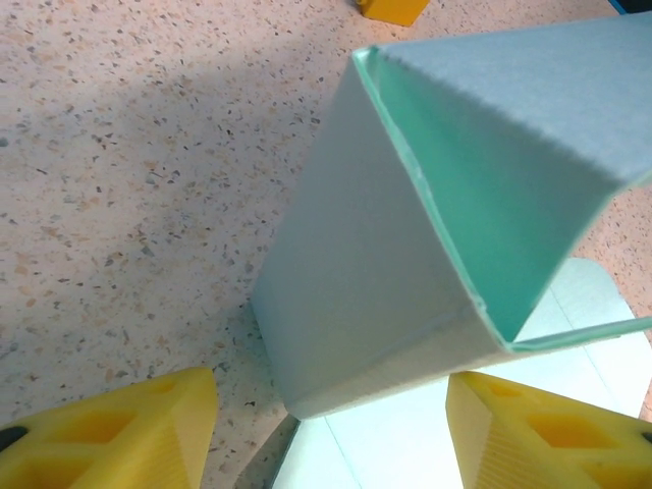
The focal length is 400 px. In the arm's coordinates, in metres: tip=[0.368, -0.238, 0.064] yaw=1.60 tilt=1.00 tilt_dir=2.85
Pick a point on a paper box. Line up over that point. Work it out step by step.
Paper box: at (372, 266)
Where the gripper would land: (331, 389)
Offset right in the picture ≈ -0.005 m, ignoring height (the point only appears right of the landing spot because of the viewpoint)
Offset up in the picture ≈ 0.018 m
Picture right, in the arm's axes = (cos(yaw), sin(yaw)) = (cos(1.60), sin(1.60)) = (-0.029, 1.000)
Picture up, in the arm's axes = (-sin(yaw), cos(yaw)) = (-1.000, -0.029)
Move = offset right × picture right + offset up × picture up = -0.005 × (-0.029, 1.000) + 0.018 × (-1.000, -0.029) = (-0.018, -0.006) m
New position = tip + move = (0.368, -0.238) + (-0.018, -0.006) = (0.350, -0.244) m
Length of the move = √((-0.018)² + (-0.006)²) = 0.019 m
Lined up to begin with (within 0.02 m)? 0.019 < 0.02, so yes
